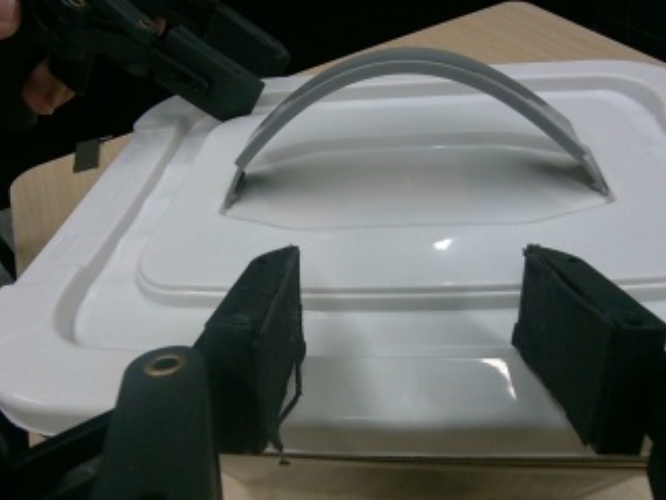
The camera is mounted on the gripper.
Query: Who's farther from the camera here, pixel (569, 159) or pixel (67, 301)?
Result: pixel (569, 159)
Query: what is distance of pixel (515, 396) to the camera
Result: 0.087 meters
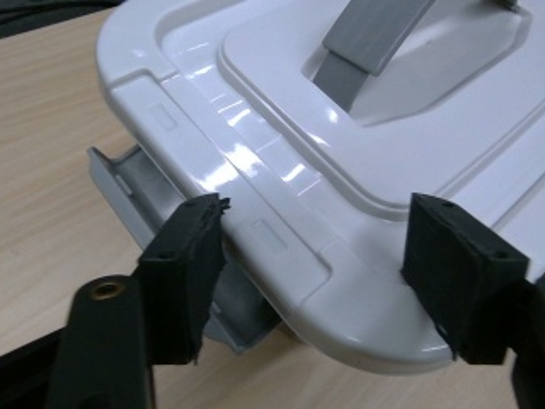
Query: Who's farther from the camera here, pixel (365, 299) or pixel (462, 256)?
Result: pixel (365, 299)
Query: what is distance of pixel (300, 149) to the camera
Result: 0.144 meters
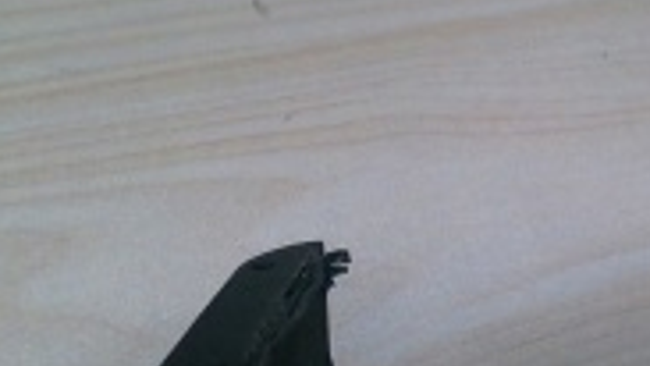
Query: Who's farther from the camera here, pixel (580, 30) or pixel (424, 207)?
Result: pixel (580, 30)
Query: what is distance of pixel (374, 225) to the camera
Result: 0.133 meters
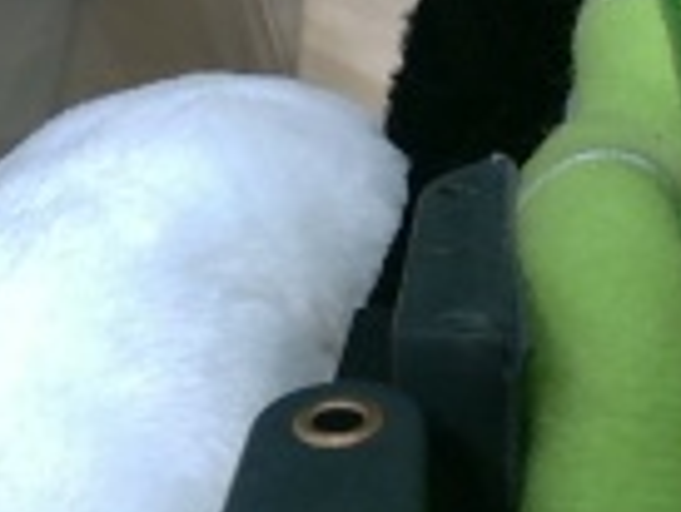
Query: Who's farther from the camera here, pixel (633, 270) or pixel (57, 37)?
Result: pixel (57, 37)
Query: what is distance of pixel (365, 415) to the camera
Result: 0.072 meters
